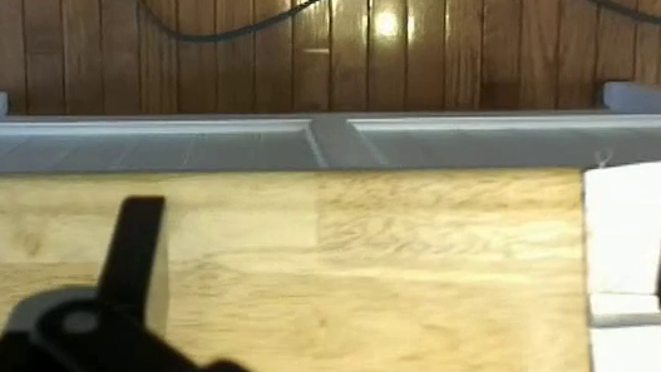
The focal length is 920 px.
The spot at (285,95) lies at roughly 138.9 cm from the camera.
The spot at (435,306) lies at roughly 50.4 cm from the camera.
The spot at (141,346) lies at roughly 11.1 cm from the camera.
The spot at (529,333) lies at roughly 51.1 cm from the camera.
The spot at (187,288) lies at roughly 49.3 cm from the camera.
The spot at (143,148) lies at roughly 77.3 cm from the camera.
